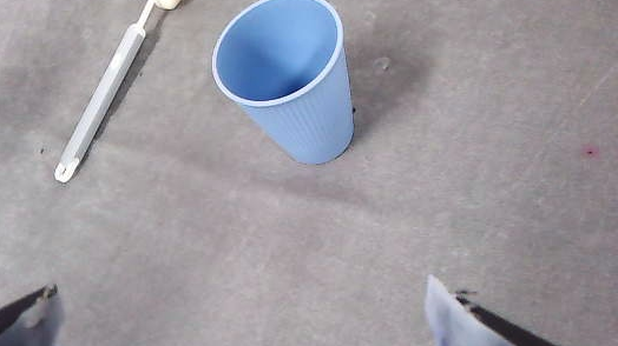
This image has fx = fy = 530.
**Question:** Are you pointing at the cup @ (288,77) closely enough that the miss is under 20 mm?
**Answer:** No.

**Question:** i need the depth for the cup @ (288,77)
**Answer:** 400 mm.

